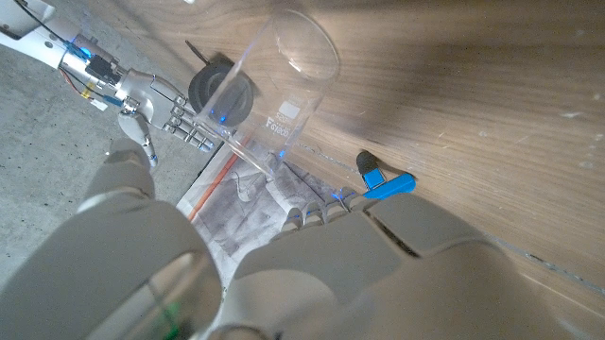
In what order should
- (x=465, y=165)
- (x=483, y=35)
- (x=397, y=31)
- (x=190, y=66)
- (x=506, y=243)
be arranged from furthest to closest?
(x=190, y=66), (x=506, y=243), (x=465, y=165), (x=397, y=31), (x=483, y=35)

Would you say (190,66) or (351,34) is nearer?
(351,34)

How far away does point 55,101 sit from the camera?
2.164 feet

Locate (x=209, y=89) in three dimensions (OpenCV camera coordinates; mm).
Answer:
(-124, -111, 297)

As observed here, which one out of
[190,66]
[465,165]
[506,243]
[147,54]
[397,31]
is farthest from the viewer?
[147,54]

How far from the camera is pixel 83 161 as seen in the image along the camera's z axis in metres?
0.761

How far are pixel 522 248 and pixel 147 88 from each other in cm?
61.0

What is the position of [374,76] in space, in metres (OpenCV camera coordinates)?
(0.055, -0.065, 0.151)

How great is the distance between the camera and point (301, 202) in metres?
0.717

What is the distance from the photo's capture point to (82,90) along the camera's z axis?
36.1cm

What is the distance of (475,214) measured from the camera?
0.779ft

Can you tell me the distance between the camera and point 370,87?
0.164m

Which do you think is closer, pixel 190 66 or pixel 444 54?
pixel 444 54

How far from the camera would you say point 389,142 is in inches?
8.51

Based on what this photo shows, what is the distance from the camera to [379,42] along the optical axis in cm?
12.6

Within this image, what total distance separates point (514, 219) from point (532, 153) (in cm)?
10.7

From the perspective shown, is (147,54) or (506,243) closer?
(506,243)

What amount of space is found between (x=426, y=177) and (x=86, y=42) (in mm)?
524

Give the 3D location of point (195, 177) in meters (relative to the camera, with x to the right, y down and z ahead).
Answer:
(-0.507, 0.010, 1.047)

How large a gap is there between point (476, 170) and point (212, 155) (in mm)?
1050

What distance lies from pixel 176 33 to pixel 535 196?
469 mm

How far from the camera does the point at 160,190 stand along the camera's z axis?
972 millimetres

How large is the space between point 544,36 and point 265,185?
761mm
